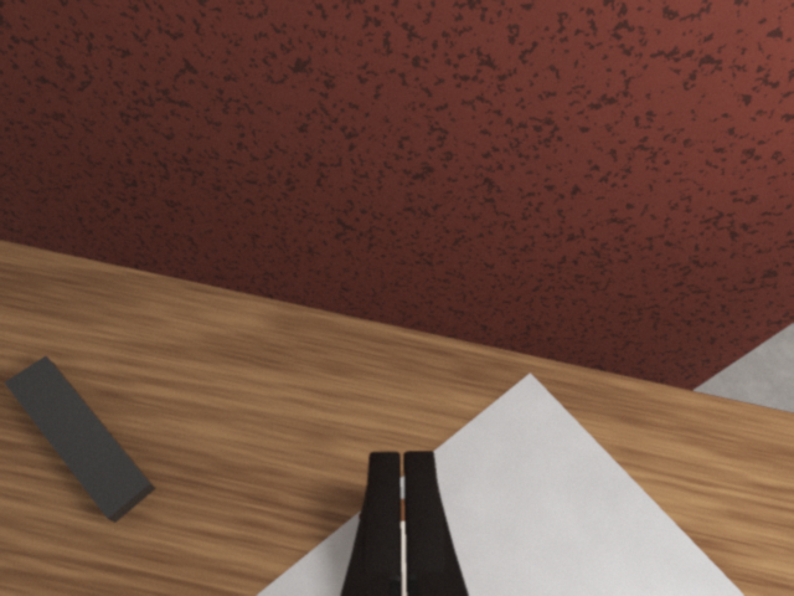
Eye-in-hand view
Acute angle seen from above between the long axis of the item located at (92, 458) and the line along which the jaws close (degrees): 44°
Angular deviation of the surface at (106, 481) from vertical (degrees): 90°
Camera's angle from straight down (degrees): 33°
